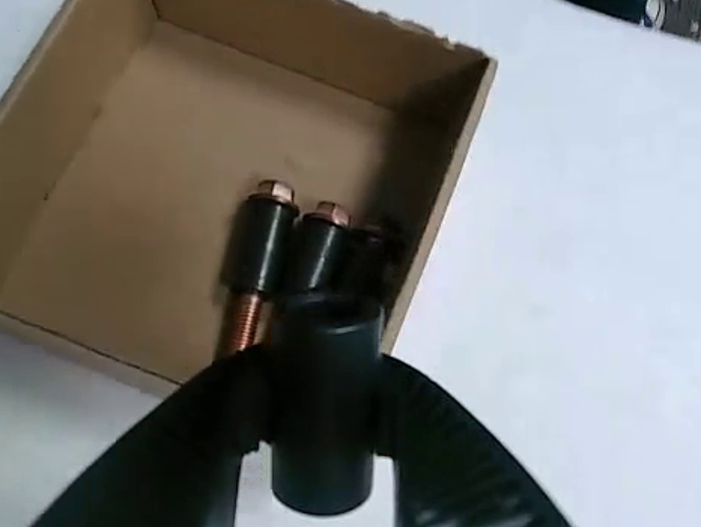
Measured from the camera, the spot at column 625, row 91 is 12.4 in away.
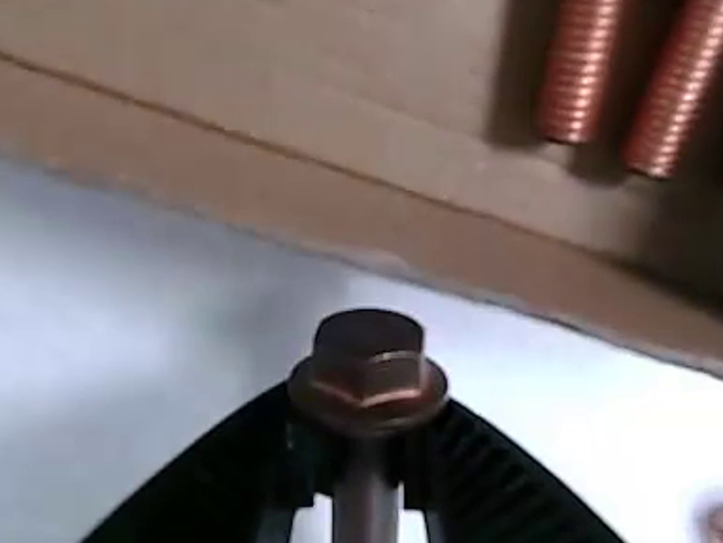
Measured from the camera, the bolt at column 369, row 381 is 4.5 in away.
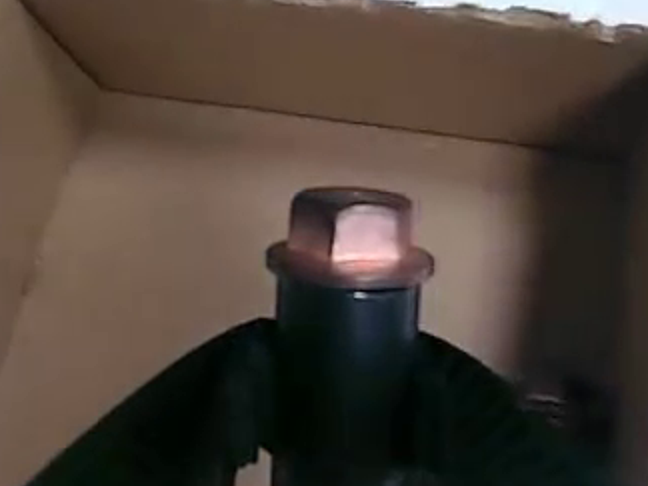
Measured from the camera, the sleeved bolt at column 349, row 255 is 4.8 in away.
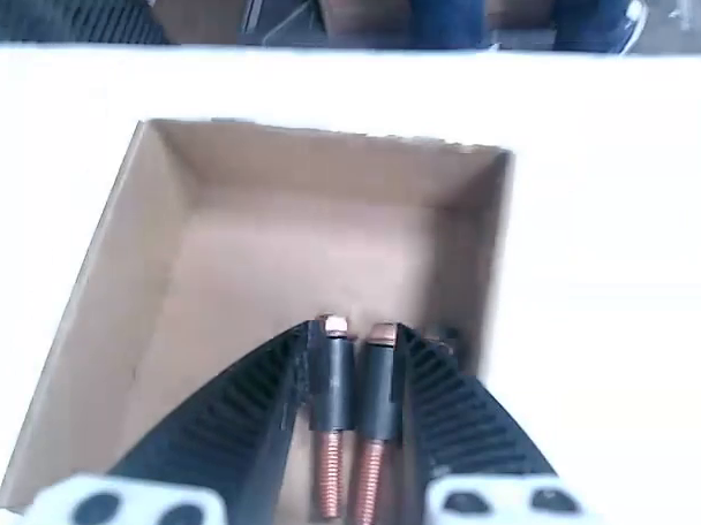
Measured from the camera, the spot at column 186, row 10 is 47.6 in away.
